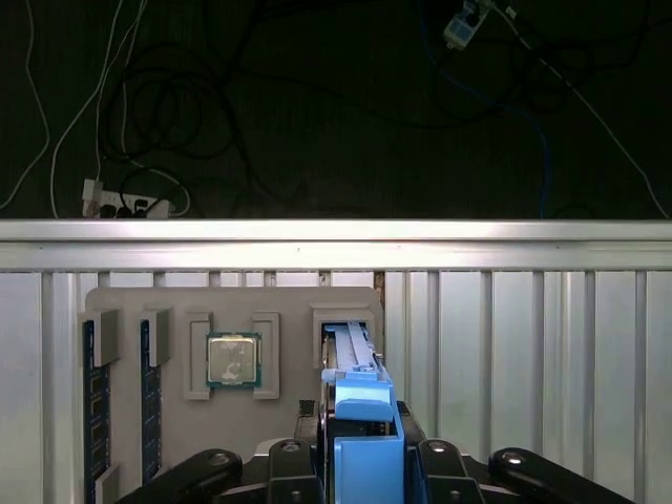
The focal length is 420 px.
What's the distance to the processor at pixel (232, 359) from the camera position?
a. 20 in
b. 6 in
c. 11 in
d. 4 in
c
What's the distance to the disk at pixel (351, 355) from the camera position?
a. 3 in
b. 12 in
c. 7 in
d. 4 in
c
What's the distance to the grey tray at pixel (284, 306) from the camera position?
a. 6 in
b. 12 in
b
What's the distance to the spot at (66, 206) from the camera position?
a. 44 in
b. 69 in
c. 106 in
a
